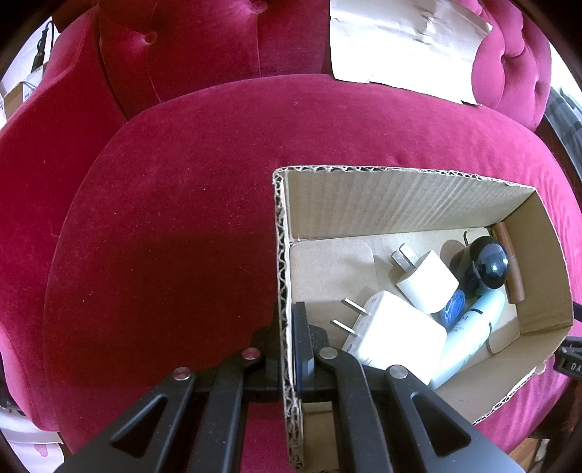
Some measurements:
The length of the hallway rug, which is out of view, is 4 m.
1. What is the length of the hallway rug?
The hallway rug is 4 m long.
2. I wonder if the spot at (x=252, y=213) is further away from the camera than the cardboard box near (x=400, y=203). Answer yes or no.
Yes
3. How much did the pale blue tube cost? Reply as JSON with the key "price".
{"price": "cannot tell from the photo"}
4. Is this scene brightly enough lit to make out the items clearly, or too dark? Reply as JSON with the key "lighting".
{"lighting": "bright enough"}
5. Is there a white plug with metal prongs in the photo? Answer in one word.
Yes
6. Which object lies further away from the lens, the spot at (x=467, y=163) or the spot at (x=288, y=198)?
The spot at (x=467, y=163)
7. Not the pixel distance, the real one: how far is the pale tube near (x=469, y=334) from the cardboard box near (x=400, y=203) (metres)?
Approximately 0.090 m
